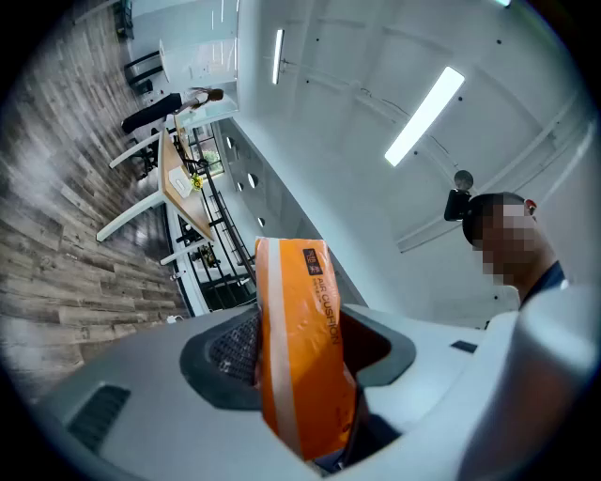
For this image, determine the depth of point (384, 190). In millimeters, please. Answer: 2337
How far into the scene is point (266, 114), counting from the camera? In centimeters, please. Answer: 347.6
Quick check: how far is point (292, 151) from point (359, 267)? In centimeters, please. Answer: 273.9
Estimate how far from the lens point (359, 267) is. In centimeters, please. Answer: 212.0
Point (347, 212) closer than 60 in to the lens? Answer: no
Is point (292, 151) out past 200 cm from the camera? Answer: yes
